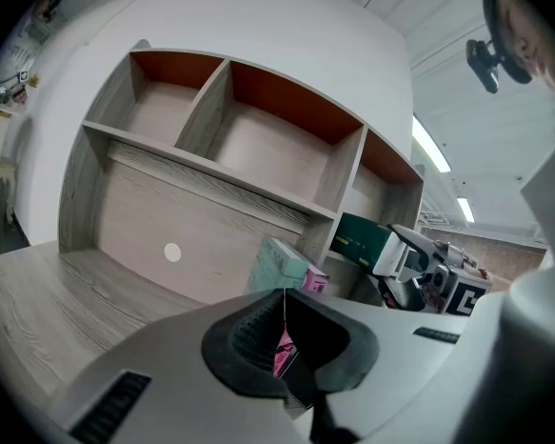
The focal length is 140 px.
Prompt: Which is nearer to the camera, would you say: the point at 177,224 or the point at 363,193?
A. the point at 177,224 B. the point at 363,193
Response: A.

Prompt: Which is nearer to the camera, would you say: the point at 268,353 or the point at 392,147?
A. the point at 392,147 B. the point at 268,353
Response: B.

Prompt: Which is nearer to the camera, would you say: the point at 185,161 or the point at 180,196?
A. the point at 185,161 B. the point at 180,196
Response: A.

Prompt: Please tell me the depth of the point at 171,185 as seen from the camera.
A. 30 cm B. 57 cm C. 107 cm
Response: A.

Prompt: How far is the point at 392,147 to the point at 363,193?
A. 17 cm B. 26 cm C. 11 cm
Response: A.

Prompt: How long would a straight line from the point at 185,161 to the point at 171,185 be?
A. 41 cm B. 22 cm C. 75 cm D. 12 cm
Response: D.

